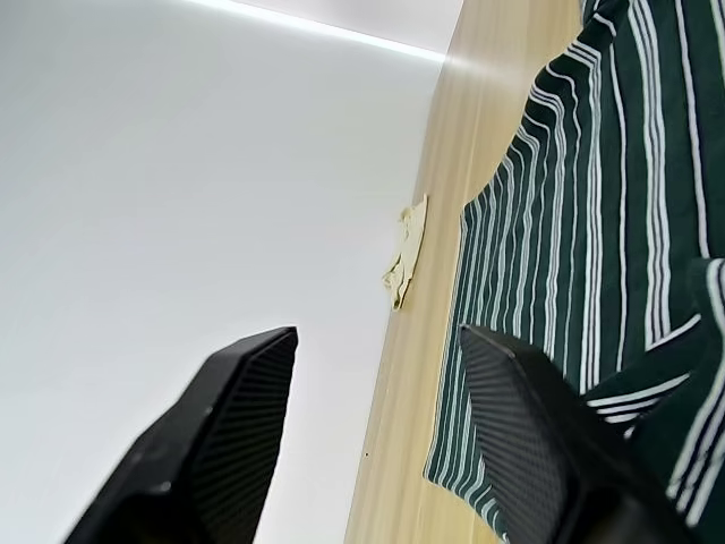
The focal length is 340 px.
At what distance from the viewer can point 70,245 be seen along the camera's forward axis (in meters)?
0.634

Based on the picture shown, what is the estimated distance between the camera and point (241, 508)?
0.217 feet

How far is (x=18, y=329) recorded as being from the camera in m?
0.589

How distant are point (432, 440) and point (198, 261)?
54.9 cm

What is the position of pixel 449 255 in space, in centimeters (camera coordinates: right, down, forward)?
(10.2, -4.8, 43.0)

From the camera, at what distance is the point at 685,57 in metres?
0.127

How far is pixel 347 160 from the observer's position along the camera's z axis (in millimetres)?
760

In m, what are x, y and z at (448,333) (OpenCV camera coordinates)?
(0.088, 0.044, 0.374)

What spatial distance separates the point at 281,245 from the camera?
0.709m

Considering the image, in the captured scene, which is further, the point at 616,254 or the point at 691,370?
the point at 616,254

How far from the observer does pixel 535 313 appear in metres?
0.214

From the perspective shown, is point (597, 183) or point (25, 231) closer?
point (597, 183)

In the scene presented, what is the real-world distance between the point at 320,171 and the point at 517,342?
0.738 metres

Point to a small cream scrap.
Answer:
(402, 256)

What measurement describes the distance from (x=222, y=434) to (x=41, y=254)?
805 mm

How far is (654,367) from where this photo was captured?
4.47 inches

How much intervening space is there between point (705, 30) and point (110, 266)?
79.1cm

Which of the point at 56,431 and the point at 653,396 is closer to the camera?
the point at 653,396

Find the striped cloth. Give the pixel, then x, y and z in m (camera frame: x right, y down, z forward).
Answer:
(589, 228), at (0.113, -0.033, 0.174)
